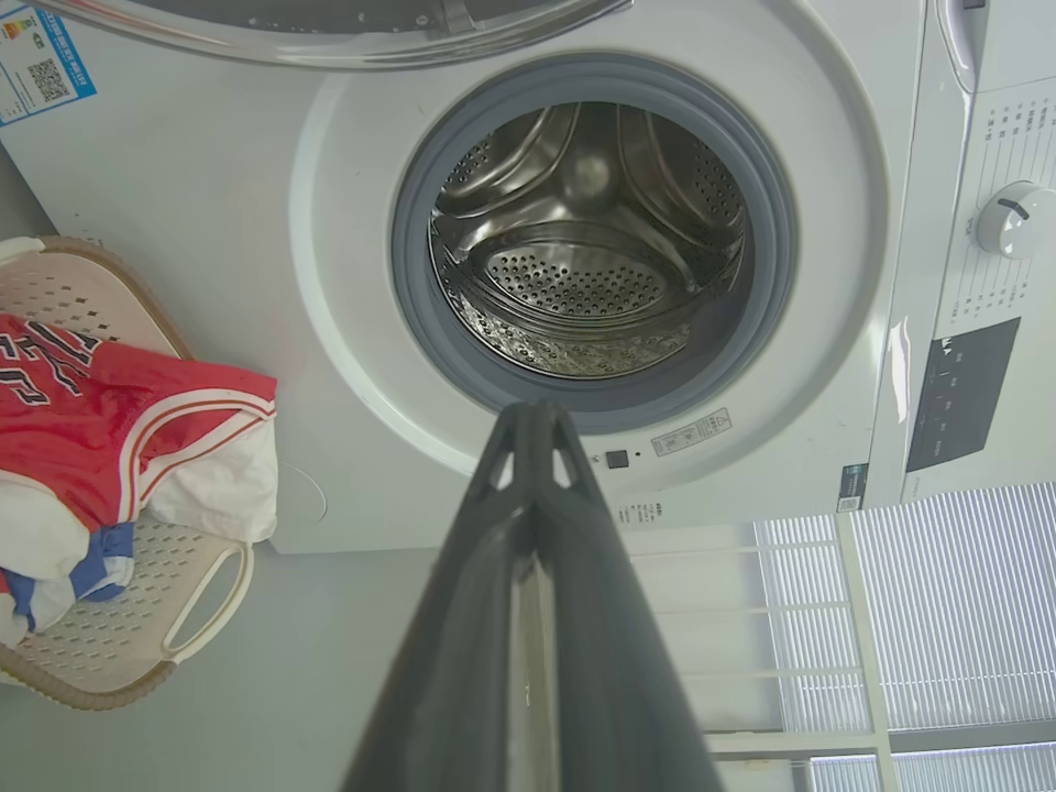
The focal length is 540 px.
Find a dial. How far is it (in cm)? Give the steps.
Location: (1012, 218)
Edges: (1003, 255), (1025, 180)
Apparent size = sqrt((1025 - 1003)^2 + (255 - 180)^2) = 78 px
True size ≈ 5.7 cm
Distance from the camera = focal length * true size / apparent size = 540 * 5.7 / 78 = 39.5 cm
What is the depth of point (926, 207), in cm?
39.7
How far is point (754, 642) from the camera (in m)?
1.911
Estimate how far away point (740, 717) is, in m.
1.869
